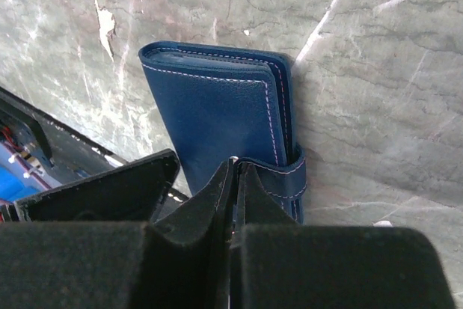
the card holder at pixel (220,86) approach depth from the gripper tips - 16 millimeters
the card holder offset from gripper (L/R) - 7 millimeters to the left
